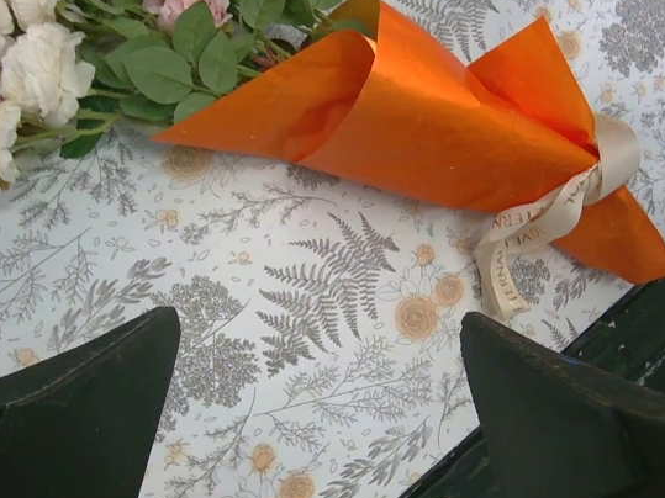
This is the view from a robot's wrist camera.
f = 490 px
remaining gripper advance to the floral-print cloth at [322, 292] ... 16.1 centimetres.
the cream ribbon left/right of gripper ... Right.
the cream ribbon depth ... 40.5 centimetres.
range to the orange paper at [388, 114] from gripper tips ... 20.3 centimetres.
